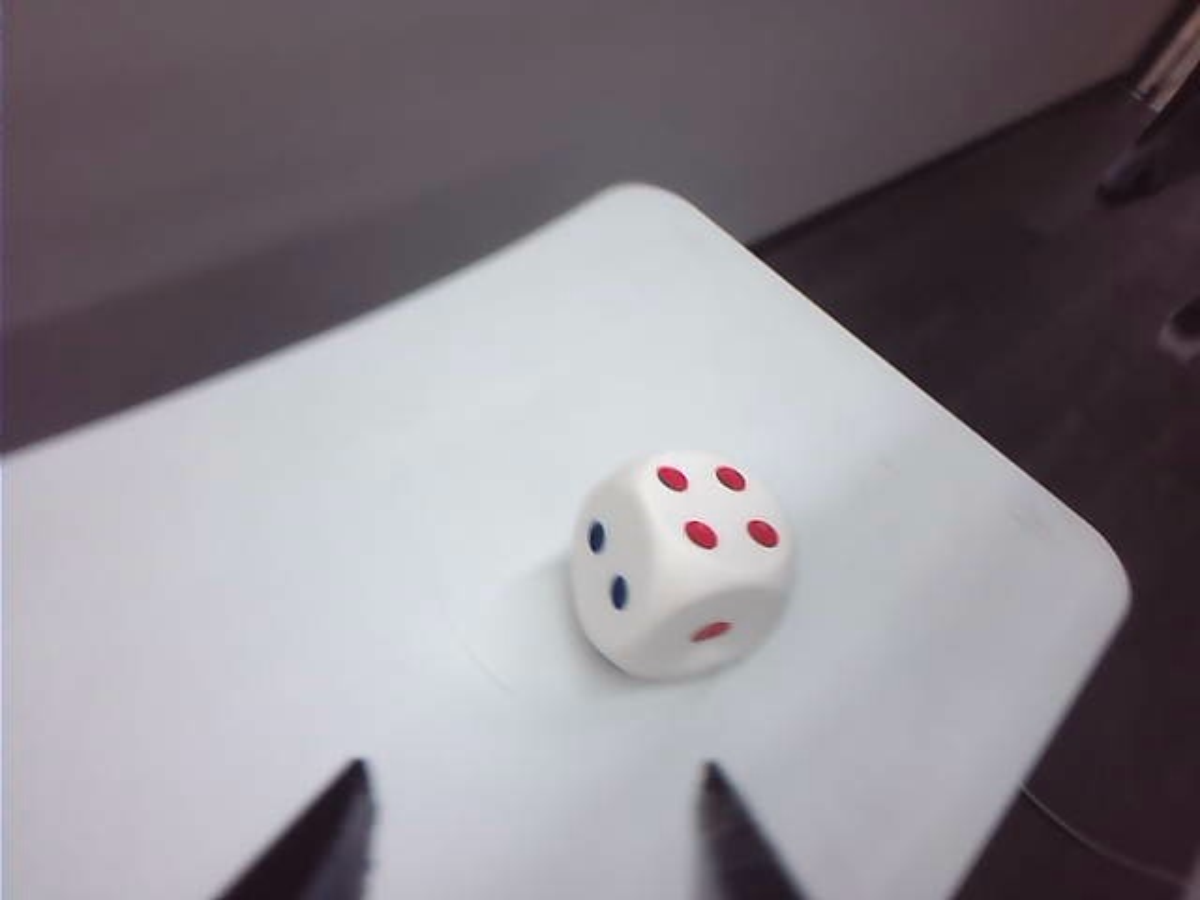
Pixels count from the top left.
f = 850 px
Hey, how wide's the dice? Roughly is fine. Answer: Somewhere near 10 cm.
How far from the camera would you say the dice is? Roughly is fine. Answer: It's roughly 35 cm from the lens.
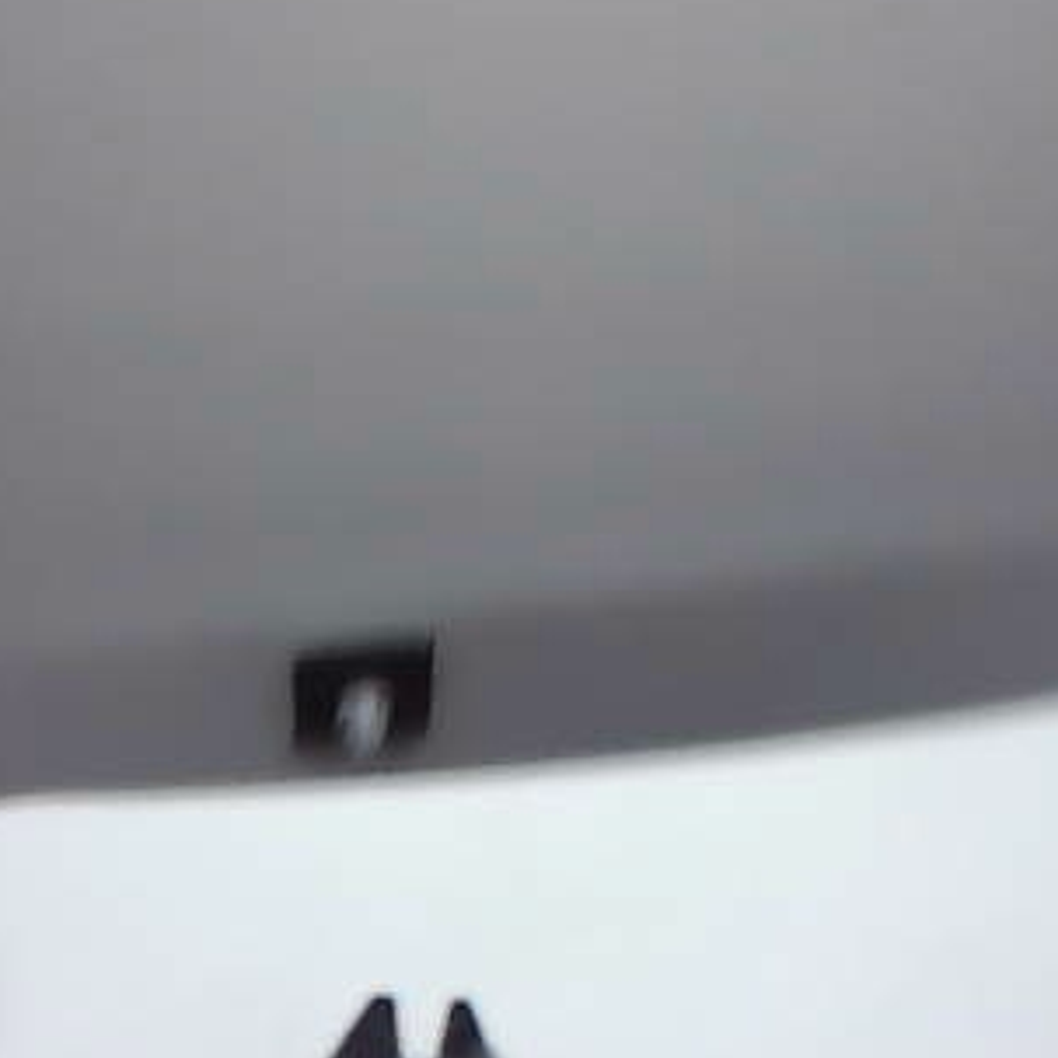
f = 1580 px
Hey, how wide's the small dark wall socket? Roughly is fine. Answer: Somewhere near 8 cm.
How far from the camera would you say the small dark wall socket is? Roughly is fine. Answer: It's roughly 96 cm from the lens.
